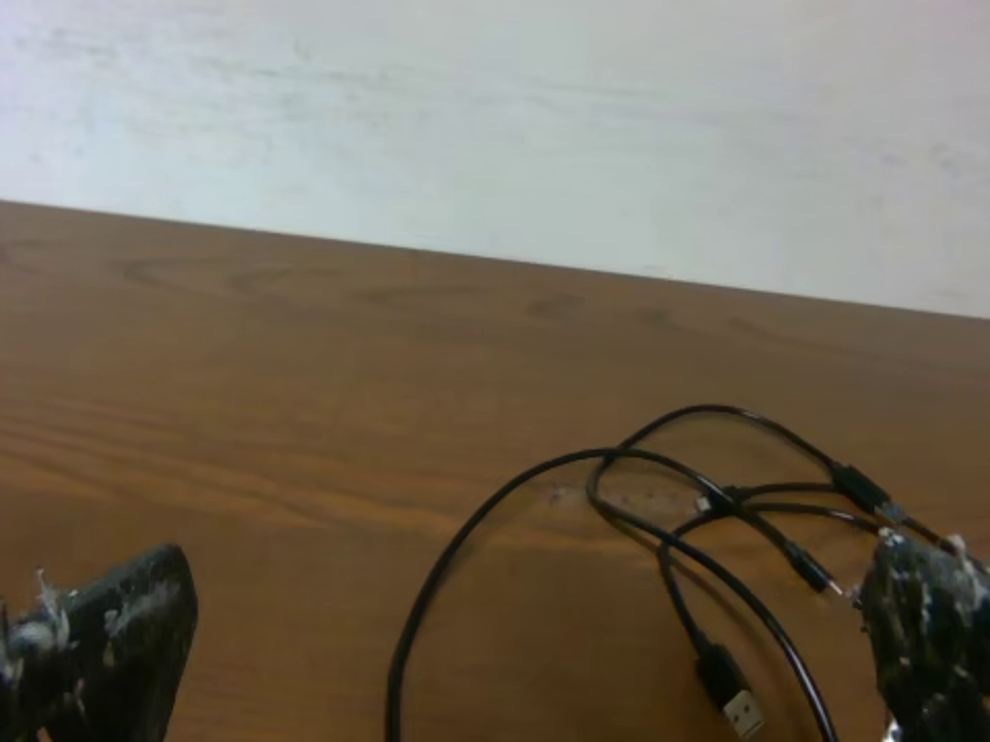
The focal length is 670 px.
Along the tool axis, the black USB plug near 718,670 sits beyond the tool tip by 12 cm.
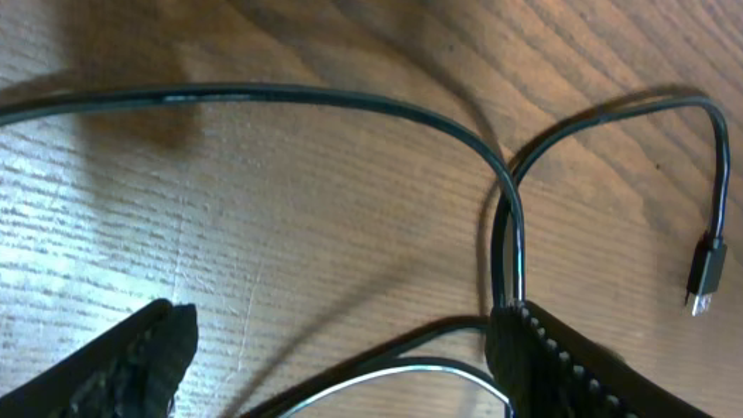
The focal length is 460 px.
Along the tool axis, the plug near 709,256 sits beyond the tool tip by 12 cm.
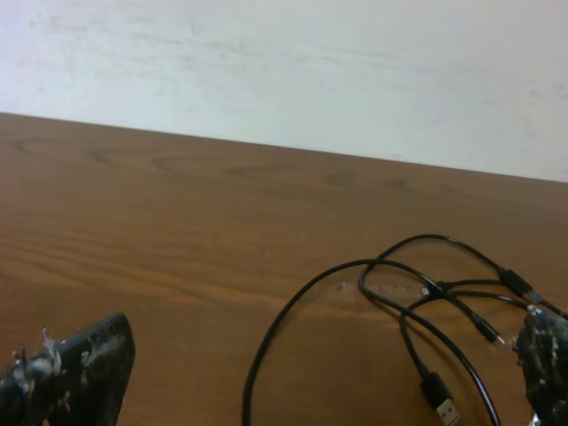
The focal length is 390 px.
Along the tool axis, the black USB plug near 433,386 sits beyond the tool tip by 12 cm.
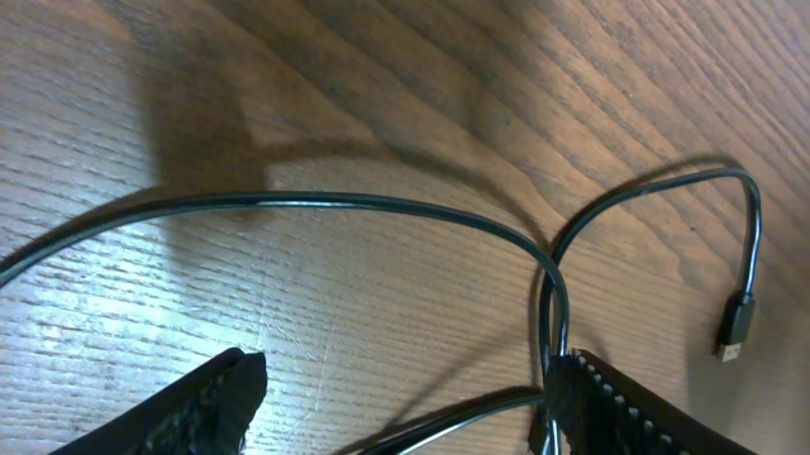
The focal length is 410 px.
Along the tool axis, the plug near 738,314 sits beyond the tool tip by 12 cm.
